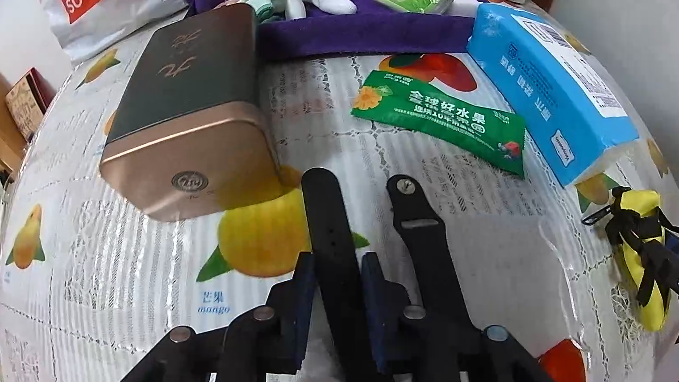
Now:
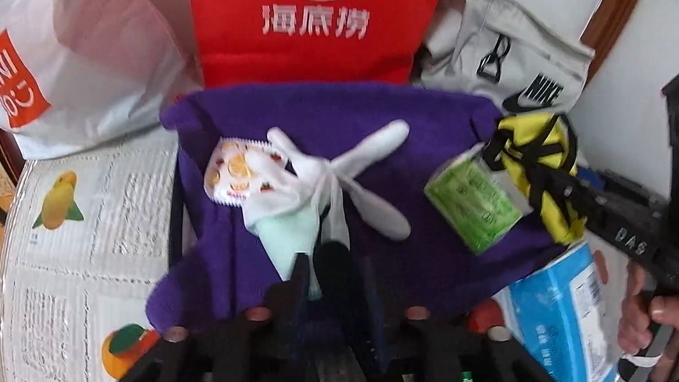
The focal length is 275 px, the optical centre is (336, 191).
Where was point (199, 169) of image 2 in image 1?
[207, 2]
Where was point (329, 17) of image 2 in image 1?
out of view
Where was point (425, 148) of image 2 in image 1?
out of view
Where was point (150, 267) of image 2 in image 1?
hidden
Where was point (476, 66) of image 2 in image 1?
out of view
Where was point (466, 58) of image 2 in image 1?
out of view
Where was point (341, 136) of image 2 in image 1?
out of view
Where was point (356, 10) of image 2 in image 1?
out of view
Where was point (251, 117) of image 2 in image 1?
out of view
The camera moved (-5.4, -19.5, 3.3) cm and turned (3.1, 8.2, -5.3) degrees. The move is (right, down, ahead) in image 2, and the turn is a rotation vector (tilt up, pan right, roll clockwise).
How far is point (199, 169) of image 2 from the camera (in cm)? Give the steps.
In image 1: (207, 2)
Lens distortion: too large to triangulate
Depth by eye: about 18.3 cm
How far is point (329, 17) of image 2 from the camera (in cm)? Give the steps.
In image 1: out of view, so can't triangulate
Depth by eye: about 20.7 cm
